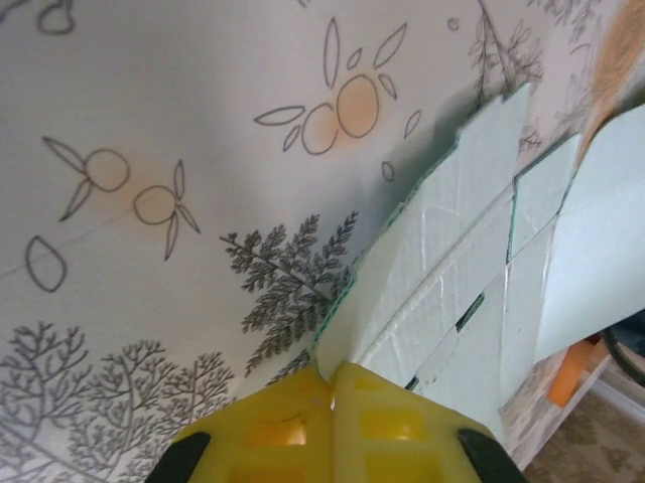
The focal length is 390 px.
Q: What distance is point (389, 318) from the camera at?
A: Approx. 116mm
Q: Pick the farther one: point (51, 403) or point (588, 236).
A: Point (588, 236)
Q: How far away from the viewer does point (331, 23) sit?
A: Approx. 67mm
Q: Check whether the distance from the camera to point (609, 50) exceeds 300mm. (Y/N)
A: N
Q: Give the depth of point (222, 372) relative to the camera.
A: Approx. 91mm
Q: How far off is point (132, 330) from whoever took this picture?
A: Approx. 71mm
